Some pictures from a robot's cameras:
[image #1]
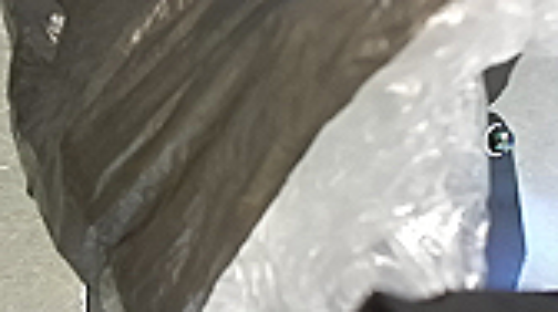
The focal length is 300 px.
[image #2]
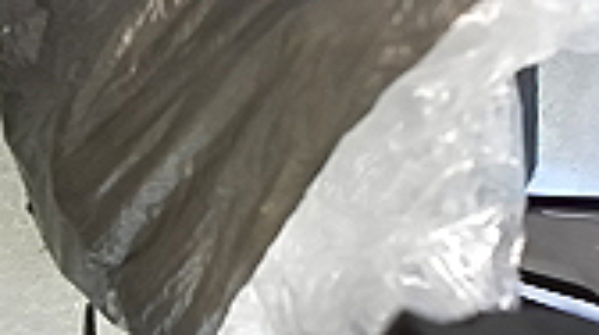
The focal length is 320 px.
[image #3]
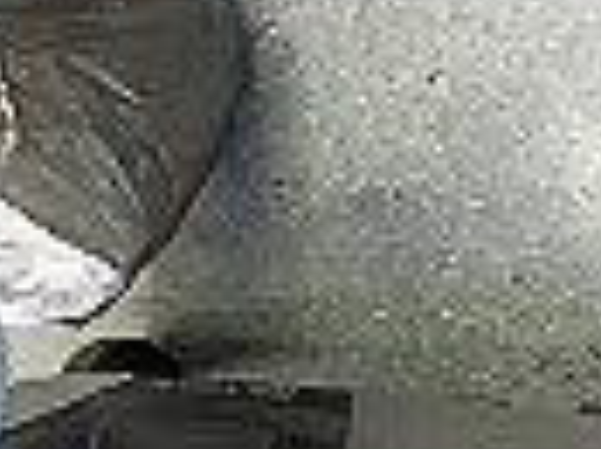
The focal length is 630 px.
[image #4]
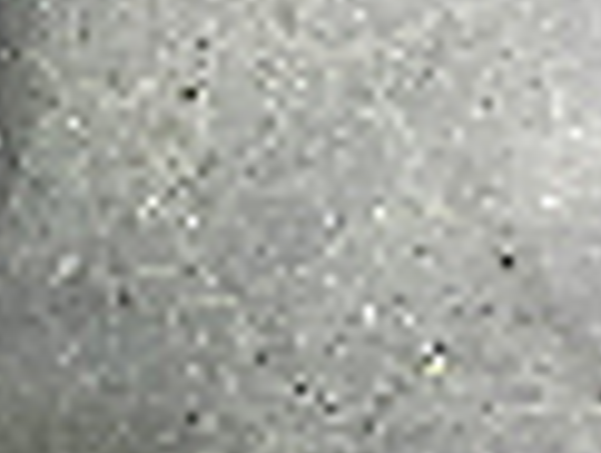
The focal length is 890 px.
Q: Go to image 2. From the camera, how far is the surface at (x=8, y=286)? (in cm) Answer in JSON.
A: {"result_cm": 61.3}
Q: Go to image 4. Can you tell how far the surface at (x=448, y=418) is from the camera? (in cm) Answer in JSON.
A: {"result_cm": 34.6}
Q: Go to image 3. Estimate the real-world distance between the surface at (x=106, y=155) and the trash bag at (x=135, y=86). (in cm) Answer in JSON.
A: {"result_cm": 5.8}
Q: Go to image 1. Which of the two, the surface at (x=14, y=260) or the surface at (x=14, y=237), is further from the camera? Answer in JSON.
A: {"result": "surface at (x=14, y=260)"}
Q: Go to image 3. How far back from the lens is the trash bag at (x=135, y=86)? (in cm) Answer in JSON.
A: {"result_cm": 47.3}
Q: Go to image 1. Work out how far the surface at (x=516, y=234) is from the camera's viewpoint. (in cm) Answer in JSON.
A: {"result_cm": 54.5}
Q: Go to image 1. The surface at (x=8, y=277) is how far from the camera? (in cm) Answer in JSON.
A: {"result_cm": 54.7}
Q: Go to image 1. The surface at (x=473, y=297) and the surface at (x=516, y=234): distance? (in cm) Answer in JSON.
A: {"result_cm": 62.1}
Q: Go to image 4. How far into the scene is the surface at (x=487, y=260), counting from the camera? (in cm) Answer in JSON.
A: {"result_cm": 33.3}
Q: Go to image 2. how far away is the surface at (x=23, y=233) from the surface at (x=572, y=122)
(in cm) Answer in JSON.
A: {"result_cm": 147.3}
